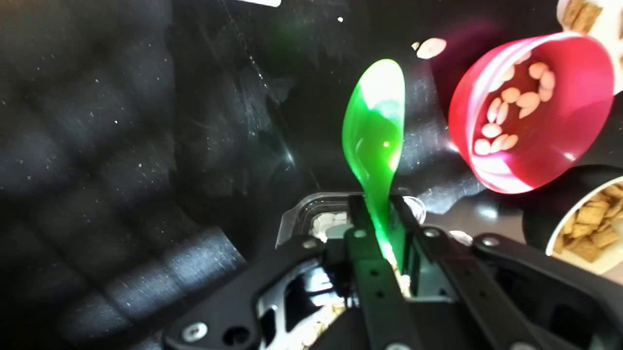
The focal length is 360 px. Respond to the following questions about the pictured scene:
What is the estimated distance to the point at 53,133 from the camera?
8.66 inches

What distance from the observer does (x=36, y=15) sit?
190mm

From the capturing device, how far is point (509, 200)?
356mm

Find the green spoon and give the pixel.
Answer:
(373, 127)

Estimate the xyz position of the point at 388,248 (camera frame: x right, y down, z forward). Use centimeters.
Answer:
(3.4, 3.2, 16.1)

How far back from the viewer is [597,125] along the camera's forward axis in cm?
27.7

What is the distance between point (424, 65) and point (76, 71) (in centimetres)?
22.7

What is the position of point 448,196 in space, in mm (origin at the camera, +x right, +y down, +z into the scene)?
(125, 17, 333)

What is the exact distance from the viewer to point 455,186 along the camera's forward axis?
0.330m

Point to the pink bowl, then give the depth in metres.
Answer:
(574, 127), 0.291 metres

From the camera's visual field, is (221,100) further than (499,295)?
Yes

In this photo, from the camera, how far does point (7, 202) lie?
232 millimetres

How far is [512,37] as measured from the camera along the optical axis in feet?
0.884

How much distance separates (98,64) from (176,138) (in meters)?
0.061

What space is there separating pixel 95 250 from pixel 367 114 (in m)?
0.230

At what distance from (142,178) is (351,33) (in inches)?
6.84

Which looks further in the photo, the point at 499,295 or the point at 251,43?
the point at 251,43

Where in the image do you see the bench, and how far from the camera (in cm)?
(301, 87), 24.7 cm

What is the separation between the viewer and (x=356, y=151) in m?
0.160

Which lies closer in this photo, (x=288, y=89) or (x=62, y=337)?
(x=288, y=89)
